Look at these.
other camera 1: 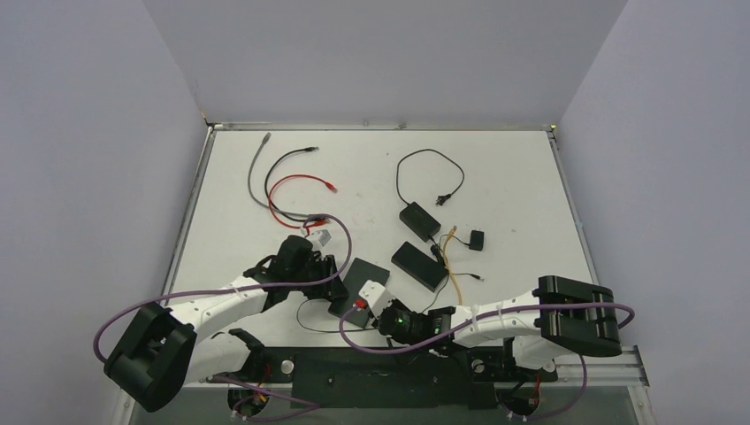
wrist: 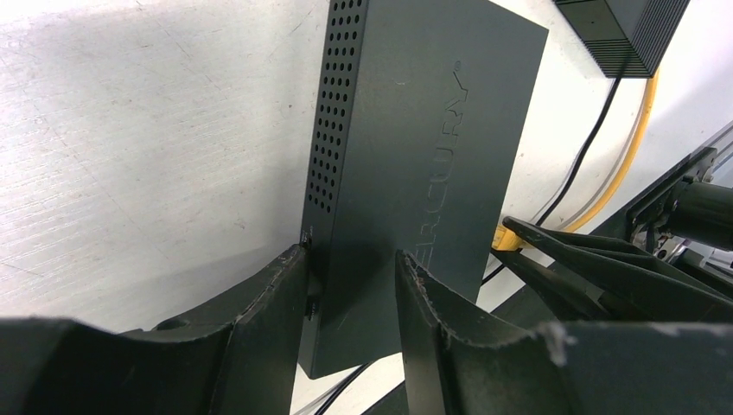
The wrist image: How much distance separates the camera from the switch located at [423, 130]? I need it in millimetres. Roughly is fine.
143
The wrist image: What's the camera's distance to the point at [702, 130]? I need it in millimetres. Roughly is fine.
408
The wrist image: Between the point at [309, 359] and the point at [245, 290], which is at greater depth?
point at [309, 359]
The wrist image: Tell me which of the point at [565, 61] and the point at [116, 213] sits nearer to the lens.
point at [116, 213]
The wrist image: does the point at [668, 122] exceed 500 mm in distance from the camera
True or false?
False
